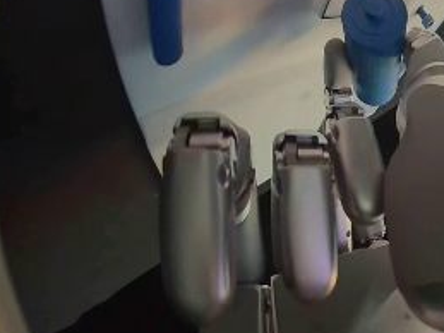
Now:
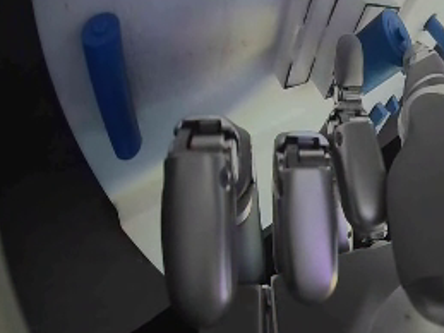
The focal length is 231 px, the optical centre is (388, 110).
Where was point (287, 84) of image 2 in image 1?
[324, 16]
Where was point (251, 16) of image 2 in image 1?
out of view
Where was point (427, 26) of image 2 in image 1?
out of view
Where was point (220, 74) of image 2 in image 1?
out of view
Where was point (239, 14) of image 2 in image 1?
out of view
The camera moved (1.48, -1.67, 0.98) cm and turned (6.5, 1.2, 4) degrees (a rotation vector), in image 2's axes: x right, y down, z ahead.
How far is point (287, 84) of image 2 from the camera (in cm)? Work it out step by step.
Same point in image 1: (324, 16)
Lens distortion: too large to triangulate
Estimated depth ≈ 13.0 cm
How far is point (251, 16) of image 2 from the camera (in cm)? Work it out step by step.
Same point in image 1: out of view, so can't triangulate
Estimated depth ≈ 9.5 cm
